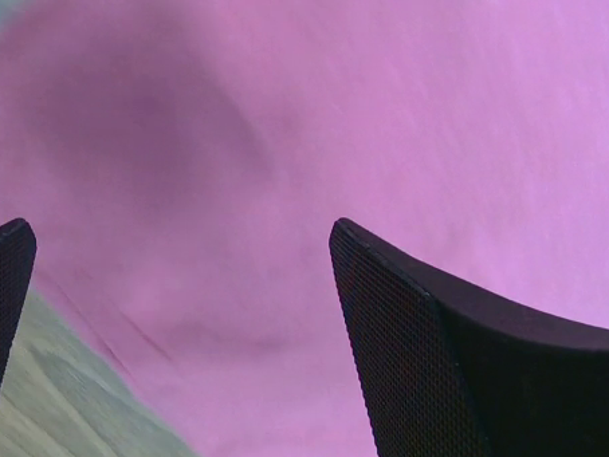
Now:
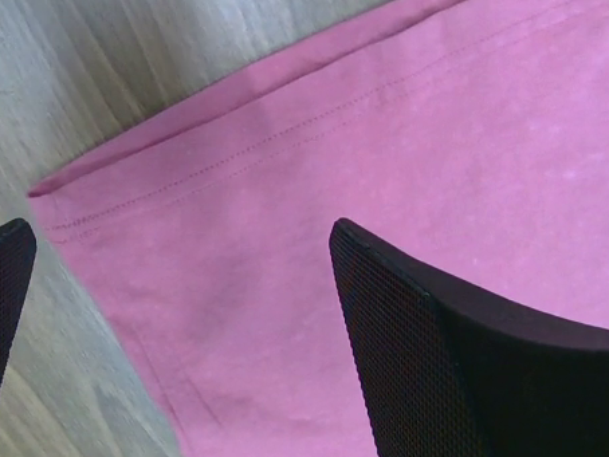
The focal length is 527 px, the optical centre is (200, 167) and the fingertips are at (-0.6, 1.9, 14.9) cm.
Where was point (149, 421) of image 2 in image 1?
[99, 373]
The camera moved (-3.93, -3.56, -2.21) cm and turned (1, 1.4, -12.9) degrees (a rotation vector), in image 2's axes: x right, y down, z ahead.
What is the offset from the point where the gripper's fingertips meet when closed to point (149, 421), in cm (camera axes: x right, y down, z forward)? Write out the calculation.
Match in image 1: (99, 373)
Lens distortion: small
Corrected for the turn = (99, 373) rotated by (-1, -1.4, 12.9) degrees = (40, 355)
Disparity in x = 40 - 149 = -109 px
Pixels from centre = 40 - 200 = -160 px
Depth = (focal length * move right - pixels from centre * move ahead) / disparity = (527 * (-3.93) - (-160) * (-2.21)) / (-109) = (-2071.11 - 353.6) / (-109) = -2424.71 / (-109) = 22.2 cm
Right of the camera = (x - centre x) * depth / focal length = (149 - 200) * 22.2 / 527 = -2.1 cm
Down from the camera = (y - centre y) * depth / focal length = (421 - 167) * 22.2 / 527 = 10.7 cm
From the fingertips = (right, down, depth) - fingertips = (-2.1, 10.7, 22.2) - (-0.6, 1.9, 14.9) = (-1.5, 8.8, 7.3) cm
If I closed now, would that point be between the fingertips? no
